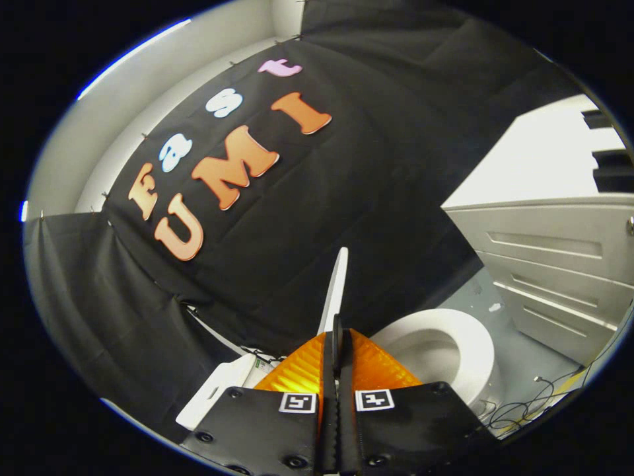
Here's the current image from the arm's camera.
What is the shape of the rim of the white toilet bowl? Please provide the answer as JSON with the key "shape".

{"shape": "oval"}

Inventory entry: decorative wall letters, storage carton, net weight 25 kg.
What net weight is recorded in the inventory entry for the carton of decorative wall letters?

The recorded net weight is 25 kg.

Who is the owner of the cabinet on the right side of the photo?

The photo does not show who owns the cabinet, so this cannot be determined.

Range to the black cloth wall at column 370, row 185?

0.874 meters

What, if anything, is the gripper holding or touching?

The gripper does not appear to be holding anything, although it cannot be determined whether its fingertips touch the upright white panel seen just beyond them.

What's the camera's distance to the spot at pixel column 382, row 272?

0.932 meters

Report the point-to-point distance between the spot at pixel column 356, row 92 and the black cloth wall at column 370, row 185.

0.572 meters

